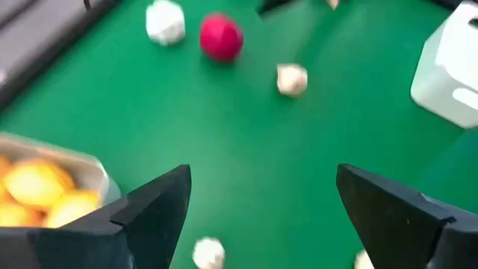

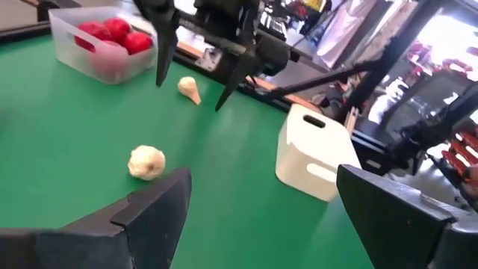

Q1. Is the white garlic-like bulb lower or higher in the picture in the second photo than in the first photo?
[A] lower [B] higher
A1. A

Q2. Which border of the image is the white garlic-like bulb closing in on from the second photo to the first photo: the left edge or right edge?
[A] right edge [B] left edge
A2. A

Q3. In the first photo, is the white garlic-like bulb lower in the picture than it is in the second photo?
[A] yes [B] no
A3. B

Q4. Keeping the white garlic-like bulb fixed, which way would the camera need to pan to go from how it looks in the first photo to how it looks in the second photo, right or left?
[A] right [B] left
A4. A

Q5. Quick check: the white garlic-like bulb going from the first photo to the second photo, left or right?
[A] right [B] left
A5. B

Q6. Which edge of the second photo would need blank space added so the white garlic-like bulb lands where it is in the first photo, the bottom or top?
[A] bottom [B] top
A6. A

